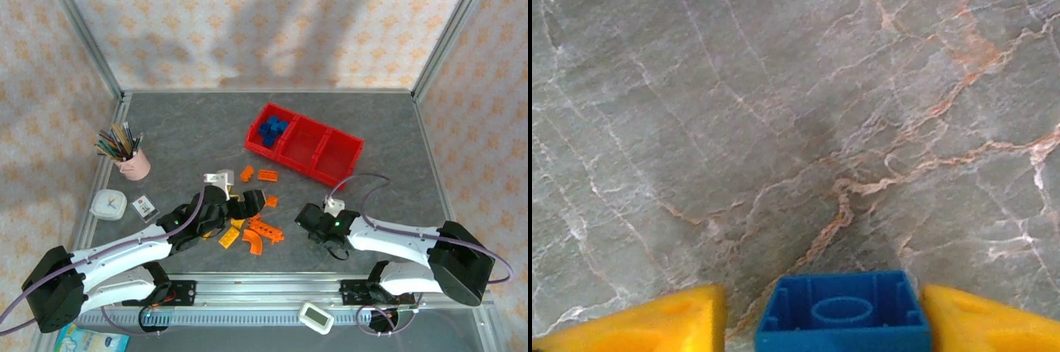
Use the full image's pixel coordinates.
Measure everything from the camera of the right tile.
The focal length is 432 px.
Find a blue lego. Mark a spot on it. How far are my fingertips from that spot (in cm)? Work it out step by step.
Where the fingertips would meet: pixel (824, 306), depth ~ 9.3 cm
Blue lego: pixel (842, 341), depth ~ 7.5 cm
Ahead = object depth - fingertip depth = 7.5 - 9.3 = -1.8 cm
Right of the fingertips ~ 0.3 cm
Down from the fingertips ~ -0.1 cm
Total distance = sqrt(ahead**2 + right**2 + down**2) = sqrt((-1.8)**2 + 0.3**2 + (-0.1)**2) = 1.8 cm
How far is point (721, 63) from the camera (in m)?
0.106
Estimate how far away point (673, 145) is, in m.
0.108
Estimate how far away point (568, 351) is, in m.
0.064
